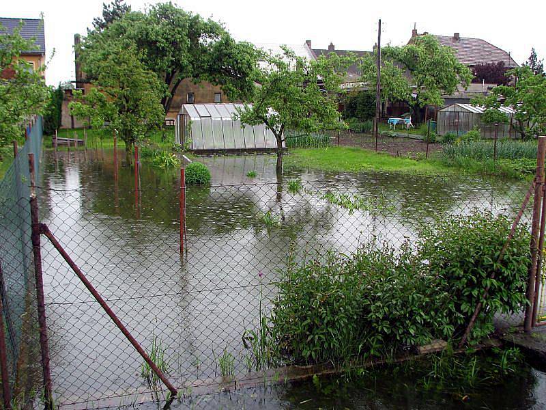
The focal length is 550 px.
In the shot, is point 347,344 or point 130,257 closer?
point 347,344

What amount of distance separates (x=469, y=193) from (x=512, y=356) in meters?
10.0

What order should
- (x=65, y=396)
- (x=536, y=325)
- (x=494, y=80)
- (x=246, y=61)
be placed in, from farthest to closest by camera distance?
(x=494, y=80) → (x=246, y=61) → (x=536, y=325) → (x=65, y=396)

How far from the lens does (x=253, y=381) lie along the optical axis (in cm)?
448

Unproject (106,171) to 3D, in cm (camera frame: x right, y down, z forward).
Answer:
(-600, -119, 1988)

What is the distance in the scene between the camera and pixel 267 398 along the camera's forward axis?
14.1ft

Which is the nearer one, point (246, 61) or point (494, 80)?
point (246, 61)

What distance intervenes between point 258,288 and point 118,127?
15097 millimetres

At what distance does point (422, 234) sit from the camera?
5336mm

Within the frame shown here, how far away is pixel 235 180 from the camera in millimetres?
18047

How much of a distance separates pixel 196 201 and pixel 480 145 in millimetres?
12077

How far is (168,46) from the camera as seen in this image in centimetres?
3228

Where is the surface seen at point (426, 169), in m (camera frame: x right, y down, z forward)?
(5.50, -1.26, 19.78)

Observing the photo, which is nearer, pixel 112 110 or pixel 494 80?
pixel 112 110

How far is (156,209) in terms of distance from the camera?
40.8ft

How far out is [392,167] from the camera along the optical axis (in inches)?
810

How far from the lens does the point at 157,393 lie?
427 cm

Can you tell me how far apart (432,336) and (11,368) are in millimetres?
3466

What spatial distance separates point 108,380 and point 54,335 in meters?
1.31

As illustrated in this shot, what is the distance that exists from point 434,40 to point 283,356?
3842cm

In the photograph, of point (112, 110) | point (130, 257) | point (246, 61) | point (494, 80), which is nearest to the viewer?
point (130, 257)

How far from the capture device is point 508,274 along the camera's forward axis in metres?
4.76

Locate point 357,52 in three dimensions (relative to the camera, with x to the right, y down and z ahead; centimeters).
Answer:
(1180, -2108, 7644)
